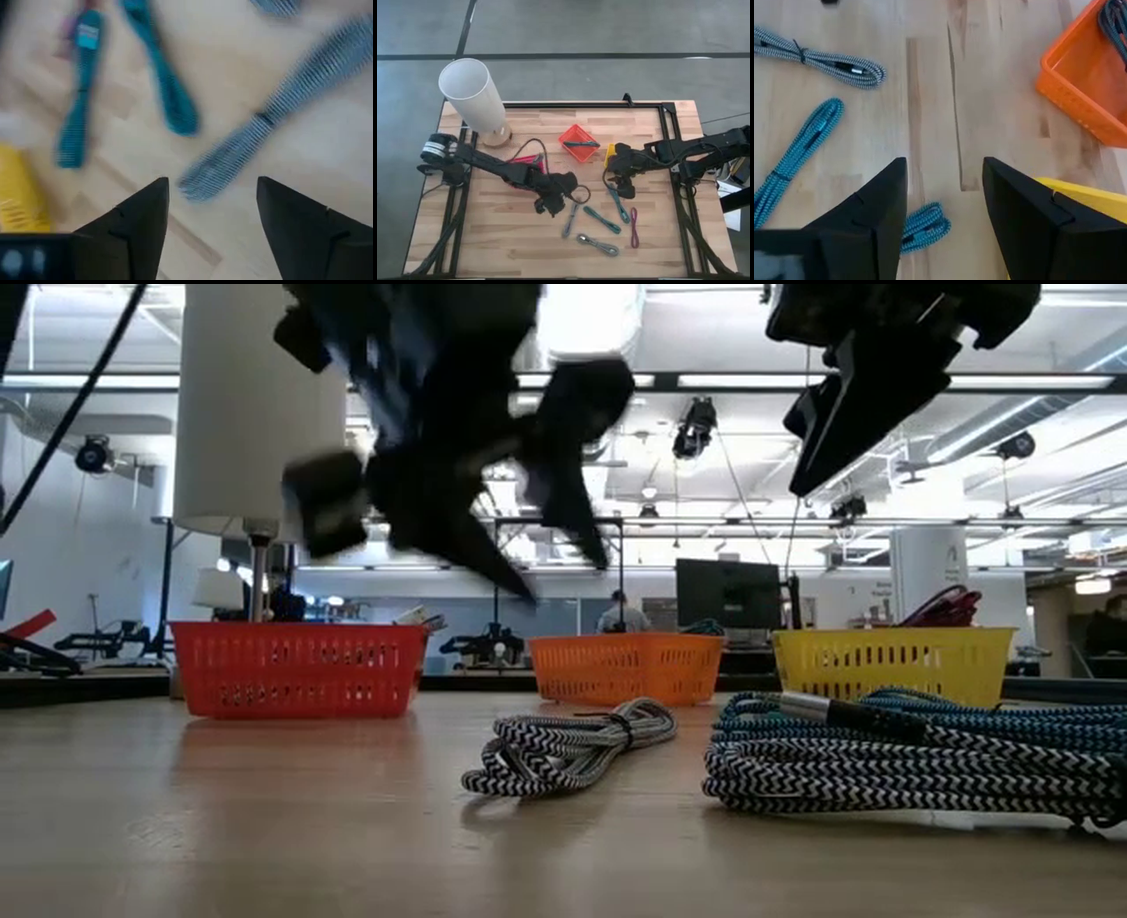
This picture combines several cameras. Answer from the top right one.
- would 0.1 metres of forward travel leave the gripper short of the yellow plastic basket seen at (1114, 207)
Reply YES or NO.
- NO.
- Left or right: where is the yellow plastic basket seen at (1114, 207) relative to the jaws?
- Hmm, right.
